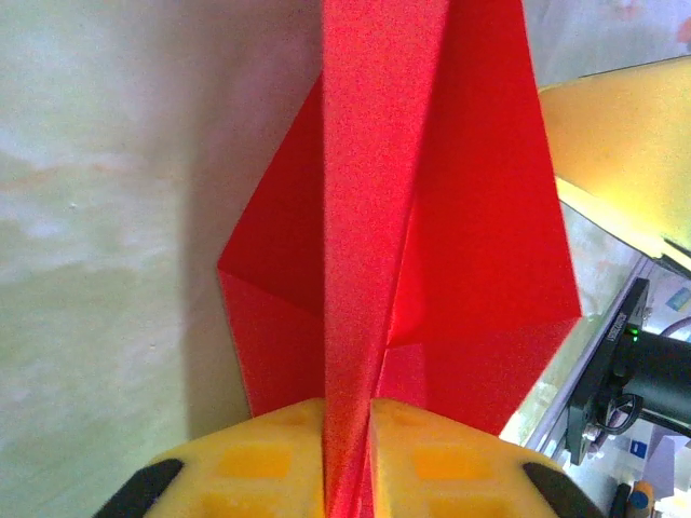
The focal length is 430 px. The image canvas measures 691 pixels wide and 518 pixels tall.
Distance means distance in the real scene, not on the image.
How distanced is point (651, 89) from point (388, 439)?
79 millimetres

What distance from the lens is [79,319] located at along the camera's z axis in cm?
5.8

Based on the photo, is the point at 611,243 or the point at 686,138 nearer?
the point at 686,138

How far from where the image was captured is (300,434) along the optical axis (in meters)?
0.072

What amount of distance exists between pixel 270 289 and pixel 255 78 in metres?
0.036

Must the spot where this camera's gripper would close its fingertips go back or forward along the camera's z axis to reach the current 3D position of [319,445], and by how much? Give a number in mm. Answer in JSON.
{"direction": "back", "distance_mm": 25}

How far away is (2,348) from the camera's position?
0.172 ft

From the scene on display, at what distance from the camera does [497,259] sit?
0.280 feet

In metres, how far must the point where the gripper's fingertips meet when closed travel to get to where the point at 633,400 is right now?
0.340

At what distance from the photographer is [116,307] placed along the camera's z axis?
0.202 feet

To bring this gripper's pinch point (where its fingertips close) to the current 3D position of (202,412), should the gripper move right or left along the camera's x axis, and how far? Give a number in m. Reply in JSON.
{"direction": "left", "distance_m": 0.027}

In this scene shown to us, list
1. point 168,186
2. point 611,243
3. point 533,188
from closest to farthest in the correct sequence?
point 168,186 → point 533,188 → point 611,243

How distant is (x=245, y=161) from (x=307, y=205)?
0.013 m

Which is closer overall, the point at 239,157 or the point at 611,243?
the point at 239,157

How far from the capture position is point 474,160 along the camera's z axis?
8.7cm

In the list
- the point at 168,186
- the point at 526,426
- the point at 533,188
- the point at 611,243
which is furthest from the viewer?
the point at 611,243

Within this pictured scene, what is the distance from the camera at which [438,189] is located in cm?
8.8

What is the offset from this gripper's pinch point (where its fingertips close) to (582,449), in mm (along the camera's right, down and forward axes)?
(182, 118, 230)

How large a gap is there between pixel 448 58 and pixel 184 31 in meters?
0.053

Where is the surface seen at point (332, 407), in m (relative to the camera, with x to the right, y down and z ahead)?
(-0.002, 0.023, 0.065)

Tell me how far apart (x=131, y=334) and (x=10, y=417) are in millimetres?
17

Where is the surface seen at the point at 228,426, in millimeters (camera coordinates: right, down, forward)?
(-23, 32, 81)

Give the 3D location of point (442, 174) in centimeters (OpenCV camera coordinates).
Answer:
(2.0, -1.8, 8.8)

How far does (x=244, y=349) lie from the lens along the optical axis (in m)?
0.078

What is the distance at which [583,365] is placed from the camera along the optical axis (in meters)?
0.312

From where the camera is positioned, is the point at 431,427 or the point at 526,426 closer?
the point at 431,427

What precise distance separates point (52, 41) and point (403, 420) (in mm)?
78
